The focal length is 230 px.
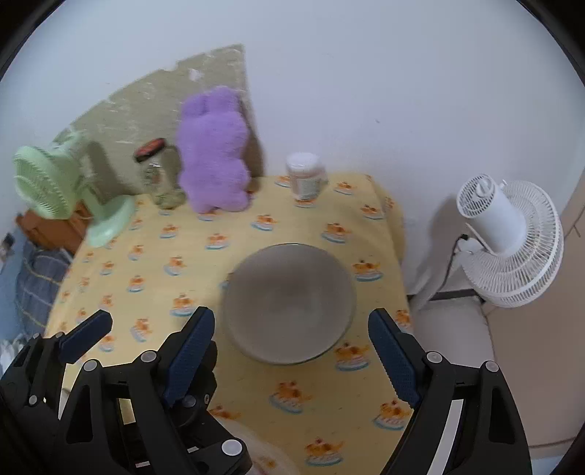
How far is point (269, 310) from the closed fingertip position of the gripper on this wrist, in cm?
11.6

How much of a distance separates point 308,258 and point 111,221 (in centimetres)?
47.6

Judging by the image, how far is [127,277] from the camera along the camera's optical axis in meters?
0.321

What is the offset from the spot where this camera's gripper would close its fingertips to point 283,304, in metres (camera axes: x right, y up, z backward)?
(-0.009, -0.023, -0.116)

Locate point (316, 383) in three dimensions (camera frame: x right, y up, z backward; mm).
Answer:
(27, -142, -210)

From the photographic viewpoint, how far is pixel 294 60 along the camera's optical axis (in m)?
0.265

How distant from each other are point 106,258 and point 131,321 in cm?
19.2

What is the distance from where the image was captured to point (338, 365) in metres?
0.219

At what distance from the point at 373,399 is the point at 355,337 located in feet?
0.255

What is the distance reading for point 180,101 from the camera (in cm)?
31.5

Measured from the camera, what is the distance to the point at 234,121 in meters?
0.303

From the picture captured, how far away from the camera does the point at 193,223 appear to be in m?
0.379

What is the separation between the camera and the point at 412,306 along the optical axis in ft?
1.963

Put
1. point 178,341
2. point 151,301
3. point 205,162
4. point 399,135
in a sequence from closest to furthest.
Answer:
point 178,341 → point 151,301 → point 205,162 → point 399,135

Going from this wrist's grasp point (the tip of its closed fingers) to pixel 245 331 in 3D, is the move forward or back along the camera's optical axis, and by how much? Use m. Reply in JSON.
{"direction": "forward", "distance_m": 0.069}

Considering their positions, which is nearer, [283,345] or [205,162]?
[283,345]

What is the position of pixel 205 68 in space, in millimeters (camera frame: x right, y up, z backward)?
(-146, 310, -270)

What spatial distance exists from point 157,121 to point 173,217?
208 millimetres

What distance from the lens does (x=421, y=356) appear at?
0.071m

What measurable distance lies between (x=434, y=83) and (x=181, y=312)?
55.7 centimetres

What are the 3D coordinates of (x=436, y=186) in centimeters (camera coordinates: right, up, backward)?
(34.1, 15.0, -43.5)

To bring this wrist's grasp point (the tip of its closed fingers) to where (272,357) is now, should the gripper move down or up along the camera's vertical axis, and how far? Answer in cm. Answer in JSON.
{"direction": "down", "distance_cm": 5.2}

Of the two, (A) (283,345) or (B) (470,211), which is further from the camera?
(B) (470,211)

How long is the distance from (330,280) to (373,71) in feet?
1.125

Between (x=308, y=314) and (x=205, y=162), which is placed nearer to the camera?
(x=308, y=314)

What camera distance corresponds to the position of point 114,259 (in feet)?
1.151

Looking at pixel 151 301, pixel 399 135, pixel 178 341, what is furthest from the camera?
pixel 399 135
